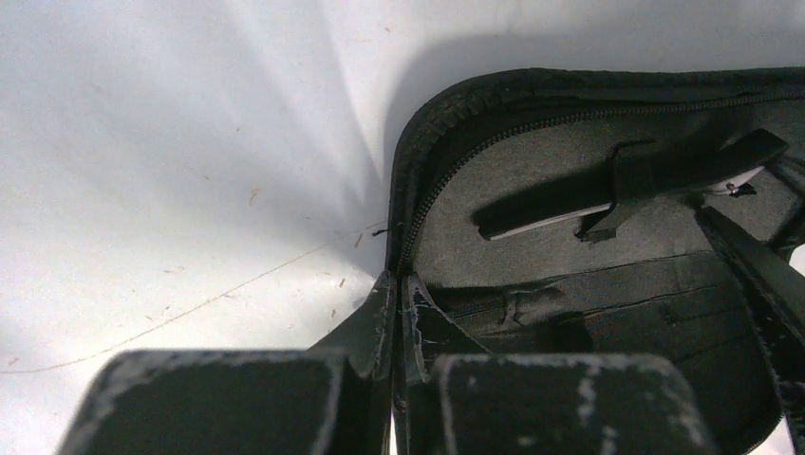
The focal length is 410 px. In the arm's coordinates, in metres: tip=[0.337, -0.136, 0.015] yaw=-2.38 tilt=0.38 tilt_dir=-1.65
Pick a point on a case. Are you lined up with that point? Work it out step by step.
Case: at (570, 180)
Where the gripper would land: (397, 271)
Gap right in the picture ≈ 0.061 m
Gap up in the picture ≈ 0.032 m
Picture right, in the arm's axes = (cos(yaw), sin(yaw)) = (cos(-2.38), sin(-2.38)) = (-0.724, -0.690)
Picture up, in the arm's axes = (-sin(yaw), cos(yaw)) = (0.690, -0.724)
Move = gap right × picture right + gap up × picture up = 0.061 × (-0.724, -0.690) + 0.032 × (0.690, -0.724) = (-0.022, -0.065) m
Target = tip + move = (0.337, -0.136) + (-0.022, -0.065) = (0.315, -0.201) m
Length of the move = √((-0.022)² + (-0.065)²) = 0.069 m
Lined up (within 0.02 m)? 0.069 ≥ 0.02, so no
